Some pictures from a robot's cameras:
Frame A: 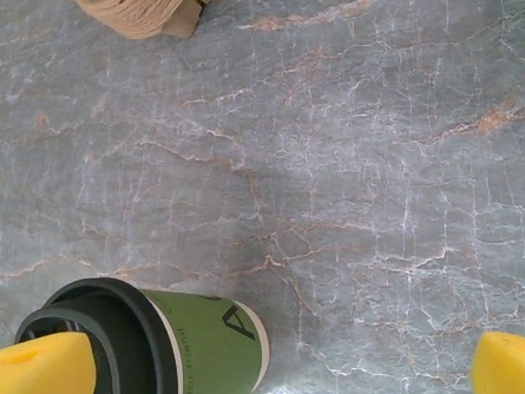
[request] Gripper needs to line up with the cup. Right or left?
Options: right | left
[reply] left
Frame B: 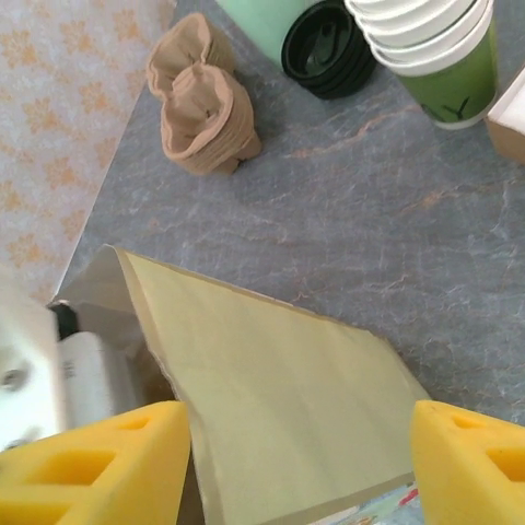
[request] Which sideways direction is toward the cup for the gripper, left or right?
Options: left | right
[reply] right
